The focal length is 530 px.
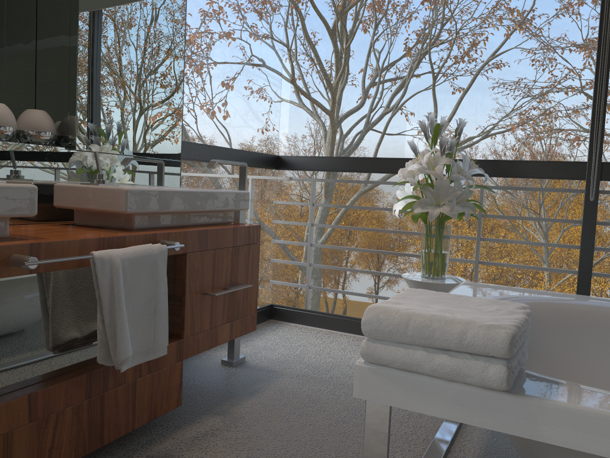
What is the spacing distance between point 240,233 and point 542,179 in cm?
3158

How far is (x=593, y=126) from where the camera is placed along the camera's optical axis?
2607 mm

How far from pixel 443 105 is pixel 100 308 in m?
4.17

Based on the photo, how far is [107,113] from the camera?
2.12m

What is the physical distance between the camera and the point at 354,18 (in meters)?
14.8

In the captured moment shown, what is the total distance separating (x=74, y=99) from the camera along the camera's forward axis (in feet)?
6.51

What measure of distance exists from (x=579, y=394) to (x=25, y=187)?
140 centimetres

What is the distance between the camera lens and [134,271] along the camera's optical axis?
5.16 ft

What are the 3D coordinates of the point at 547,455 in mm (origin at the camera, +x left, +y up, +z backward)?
(-601, -573, -1308)

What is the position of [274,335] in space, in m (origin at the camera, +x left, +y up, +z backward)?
(0.18, -0.66, -3.14)

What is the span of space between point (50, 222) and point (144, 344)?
0.65m

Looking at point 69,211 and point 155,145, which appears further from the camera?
point 155,145

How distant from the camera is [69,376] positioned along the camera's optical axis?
5.02 feet

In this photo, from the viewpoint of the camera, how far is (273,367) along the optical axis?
2.58 m

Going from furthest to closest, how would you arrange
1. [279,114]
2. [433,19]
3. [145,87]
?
[433,19] → [279,114] → [145,87]

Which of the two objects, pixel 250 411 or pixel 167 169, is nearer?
pixel 250 411

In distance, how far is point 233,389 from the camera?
229cm

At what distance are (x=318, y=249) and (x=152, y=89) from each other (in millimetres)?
14766

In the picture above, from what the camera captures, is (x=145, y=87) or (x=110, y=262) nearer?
(x=110, y=262)

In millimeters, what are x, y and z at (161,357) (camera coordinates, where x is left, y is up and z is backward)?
(502, -466, -1843)

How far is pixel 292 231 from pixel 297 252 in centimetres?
1161

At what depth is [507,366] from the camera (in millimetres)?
1021

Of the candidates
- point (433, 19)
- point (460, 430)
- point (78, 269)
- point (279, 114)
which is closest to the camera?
point (78, 269)
